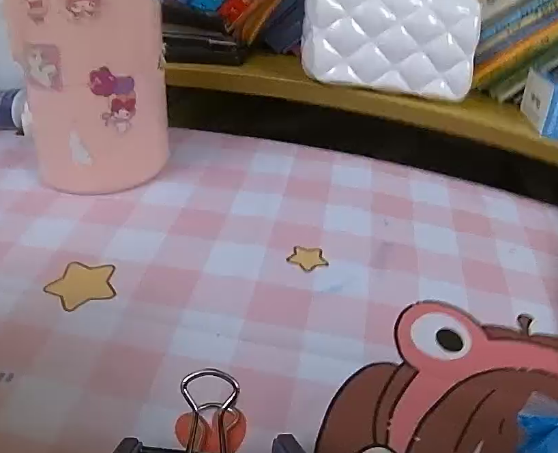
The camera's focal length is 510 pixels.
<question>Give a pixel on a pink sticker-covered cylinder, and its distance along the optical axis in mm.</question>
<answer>column 87, row 52, 243 mm</answer>
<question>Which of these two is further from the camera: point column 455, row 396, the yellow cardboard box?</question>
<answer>No yellow cardboard box in view.</answer>
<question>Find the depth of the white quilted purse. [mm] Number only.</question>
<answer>331</answer>
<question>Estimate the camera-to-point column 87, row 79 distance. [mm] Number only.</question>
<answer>250</answer>
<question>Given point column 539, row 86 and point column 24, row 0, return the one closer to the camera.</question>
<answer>point column 24, row 0</answer>
